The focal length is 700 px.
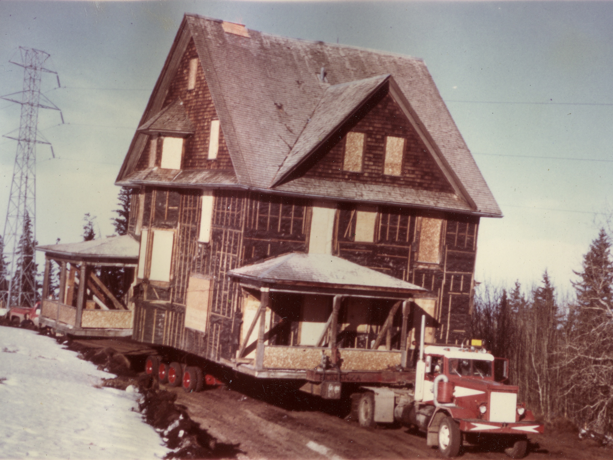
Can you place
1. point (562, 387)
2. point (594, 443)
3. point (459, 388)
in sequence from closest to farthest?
point (459, 388), point (594, 443), point (562, 387)

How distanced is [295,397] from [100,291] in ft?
41.5

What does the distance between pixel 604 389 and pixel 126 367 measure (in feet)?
98.3

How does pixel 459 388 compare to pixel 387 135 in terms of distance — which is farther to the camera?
pixel 387 135

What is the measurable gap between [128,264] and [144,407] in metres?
8.93

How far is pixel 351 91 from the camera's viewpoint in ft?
86.6

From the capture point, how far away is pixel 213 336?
24.3 m

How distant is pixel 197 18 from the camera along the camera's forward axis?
90.8ft

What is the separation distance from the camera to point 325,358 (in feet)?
70.1

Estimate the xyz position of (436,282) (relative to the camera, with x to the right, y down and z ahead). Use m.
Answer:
(4.93, 2.00, 26.33)

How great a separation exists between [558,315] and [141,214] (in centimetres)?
3011

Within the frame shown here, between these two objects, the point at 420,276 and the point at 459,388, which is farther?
the point at 420,276

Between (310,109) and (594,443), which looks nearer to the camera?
(594,443)

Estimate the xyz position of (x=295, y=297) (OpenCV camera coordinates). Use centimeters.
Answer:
(-38, 235, 2421)

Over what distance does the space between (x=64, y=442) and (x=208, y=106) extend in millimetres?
14851

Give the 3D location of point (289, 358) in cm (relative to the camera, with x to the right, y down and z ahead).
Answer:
(-53, 391, 2130)

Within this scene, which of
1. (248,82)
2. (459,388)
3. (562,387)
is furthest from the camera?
(562,387)

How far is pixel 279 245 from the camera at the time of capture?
2401cm

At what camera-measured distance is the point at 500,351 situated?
48.6 meters

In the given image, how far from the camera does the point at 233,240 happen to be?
23.8m

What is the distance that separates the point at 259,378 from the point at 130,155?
1286 cm

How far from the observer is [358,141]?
25.1m

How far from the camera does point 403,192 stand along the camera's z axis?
83.5 feet
